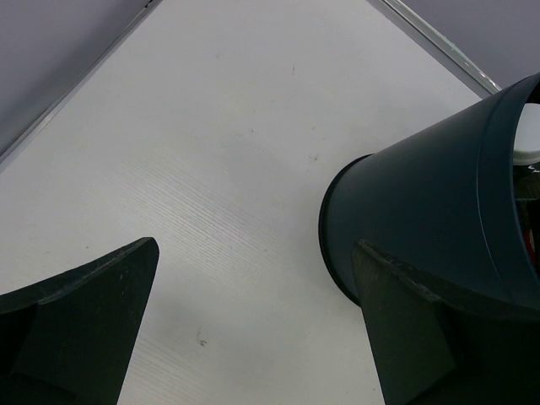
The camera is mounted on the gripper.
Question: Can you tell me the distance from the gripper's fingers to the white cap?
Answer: ~7.6 inches

